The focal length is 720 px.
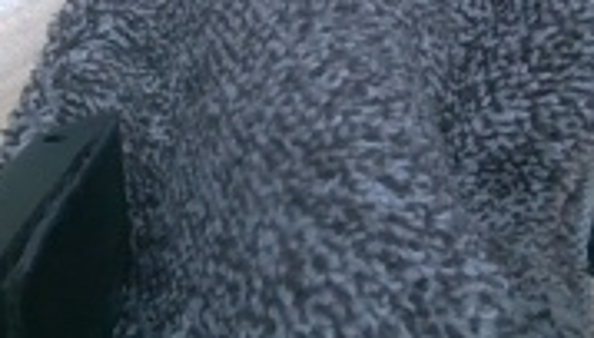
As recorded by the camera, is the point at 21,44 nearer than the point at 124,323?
No

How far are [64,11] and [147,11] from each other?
14 mm

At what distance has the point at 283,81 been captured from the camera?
3.95 inches

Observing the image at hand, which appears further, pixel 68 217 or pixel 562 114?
pixel 562 114

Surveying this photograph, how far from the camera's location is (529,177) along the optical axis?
0.357 feet

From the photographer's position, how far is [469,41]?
12.3 centimetres

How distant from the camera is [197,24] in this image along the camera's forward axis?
11.4 centimetres

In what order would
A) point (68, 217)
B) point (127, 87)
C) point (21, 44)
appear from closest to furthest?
point (68, 217) → point (127, 87) → point (21, 44)

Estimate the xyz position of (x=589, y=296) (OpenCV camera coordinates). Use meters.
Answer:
(0.041, 0.018, 0.104)

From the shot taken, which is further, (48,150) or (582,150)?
(582,150)

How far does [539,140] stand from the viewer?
0.111m

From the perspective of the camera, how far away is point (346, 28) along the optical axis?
4.28 inches

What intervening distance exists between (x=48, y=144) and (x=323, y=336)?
4.0cm

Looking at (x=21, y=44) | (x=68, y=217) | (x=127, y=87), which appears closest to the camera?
(x=68, y=217)

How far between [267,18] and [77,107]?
3.2 cm

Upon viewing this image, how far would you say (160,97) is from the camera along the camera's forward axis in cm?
10.8

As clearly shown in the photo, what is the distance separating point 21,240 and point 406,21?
74 millimetres

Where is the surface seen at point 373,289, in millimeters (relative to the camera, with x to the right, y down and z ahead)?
(8, 13, 79)

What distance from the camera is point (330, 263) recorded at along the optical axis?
0.082 metres

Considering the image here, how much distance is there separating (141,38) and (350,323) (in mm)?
61

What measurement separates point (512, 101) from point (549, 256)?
2.6cm

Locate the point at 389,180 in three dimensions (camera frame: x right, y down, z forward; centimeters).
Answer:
(1.1, 0.1, 8.8)

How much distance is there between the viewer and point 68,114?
0.343 ft
